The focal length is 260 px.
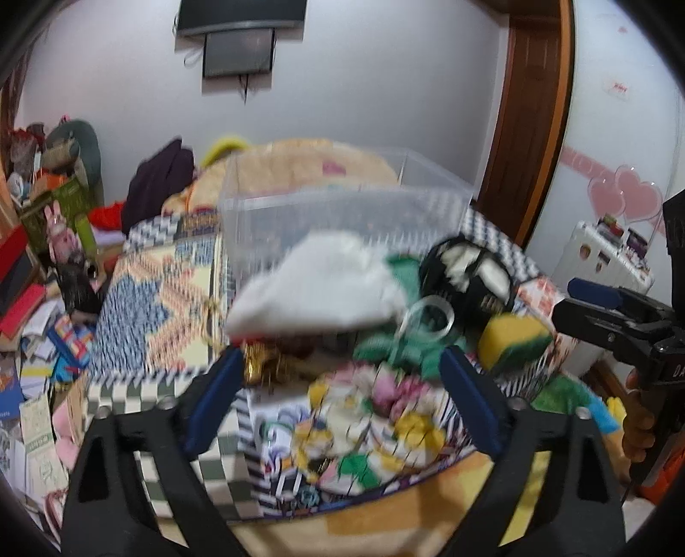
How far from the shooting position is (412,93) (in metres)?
1.51

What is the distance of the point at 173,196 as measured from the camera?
0.67m

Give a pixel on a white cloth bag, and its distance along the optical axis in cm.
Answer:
(319, 286), 14.5 cm

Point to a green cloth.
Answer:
(403, 342)

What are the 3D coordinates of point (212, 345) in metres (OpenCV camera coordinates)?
(-0.096, 0.050, 0.173)

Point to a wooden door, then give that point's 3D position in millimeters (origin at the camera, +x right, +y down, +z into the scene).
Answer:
(526, 120), at (1501, -1277, 1467)

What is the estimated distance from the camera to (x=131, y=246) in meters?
0.26

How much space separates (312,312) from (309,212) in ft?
0.36

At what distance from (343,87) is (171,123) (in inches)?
42.81

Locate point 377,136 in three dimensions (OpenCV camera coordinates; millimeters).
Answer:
(245, -986, 1658)

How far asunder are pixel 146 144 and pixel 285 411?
174.2cm

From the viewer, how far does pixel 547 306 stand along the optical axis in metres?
0.23

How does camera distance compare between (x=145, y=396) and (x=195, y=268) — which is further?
(x=195, y=268)

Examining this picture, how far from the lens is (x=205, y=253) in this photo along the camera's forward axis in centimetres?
25.6

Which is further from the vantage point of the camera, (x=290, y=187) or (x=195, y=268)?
(x=290, y=187)

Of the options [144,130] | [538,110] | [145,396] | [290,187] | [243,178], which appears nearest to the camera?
[145,396]

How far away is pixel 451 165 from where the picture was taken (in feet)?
6.65

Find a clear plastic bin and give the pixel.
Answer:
(343,214)

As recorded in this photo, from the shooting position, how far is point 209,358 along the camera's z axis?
16.6 centimetres

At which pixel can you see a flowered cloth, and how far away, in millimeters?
(376,419), 143 millimeters

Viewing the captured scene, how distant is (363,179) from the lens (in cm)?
37.9

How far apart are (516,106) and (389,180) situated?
219.7cm
